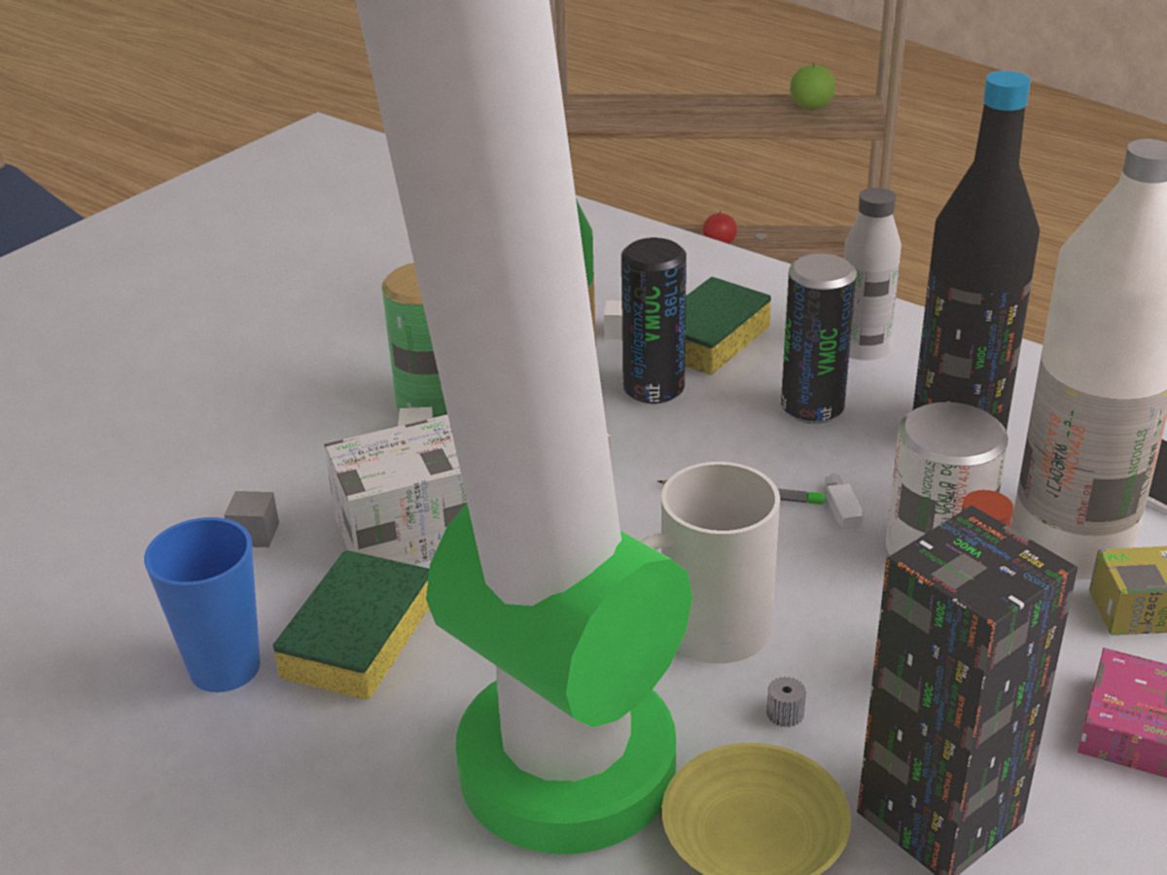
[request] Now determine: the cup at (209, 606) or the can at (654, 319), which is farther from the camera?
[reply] The can lies farther out.
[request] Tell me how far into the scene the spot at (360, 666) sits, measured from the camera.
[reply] About 38.1 inches from the camera.
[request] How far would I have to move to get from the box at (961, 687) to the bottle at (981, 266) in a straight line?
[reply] Best guess: 16.3 inches.
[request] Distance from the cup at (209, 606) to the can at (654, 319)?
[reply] Approximately 17.5 inches.
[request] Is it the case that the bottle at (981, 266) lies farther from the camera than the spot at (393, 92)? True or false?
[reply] True.
